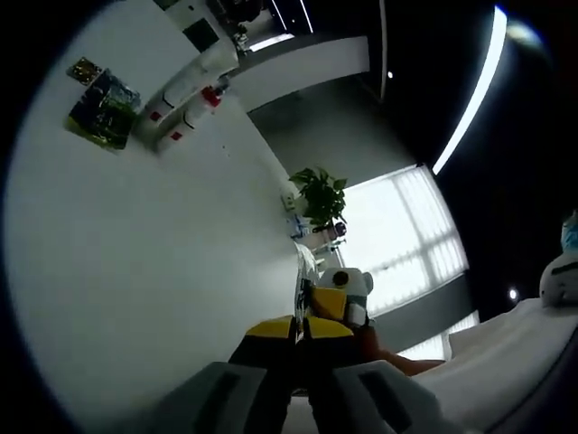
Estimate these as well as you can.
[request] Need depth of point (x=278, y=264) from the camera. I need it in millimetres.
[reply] Its depth is about 623 mm.
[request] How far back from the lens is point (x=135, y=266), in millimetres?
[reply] Point (x=135, y=266) sits about 157 mm away.
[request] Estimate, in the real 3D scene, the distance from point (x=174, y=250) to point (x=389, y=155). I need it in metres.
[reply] 2.920 m or so.
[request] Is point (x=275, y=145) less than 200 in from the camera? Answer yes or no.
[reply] Yes.
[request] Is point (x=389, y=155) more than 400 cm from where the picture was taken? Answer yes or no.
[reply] No.
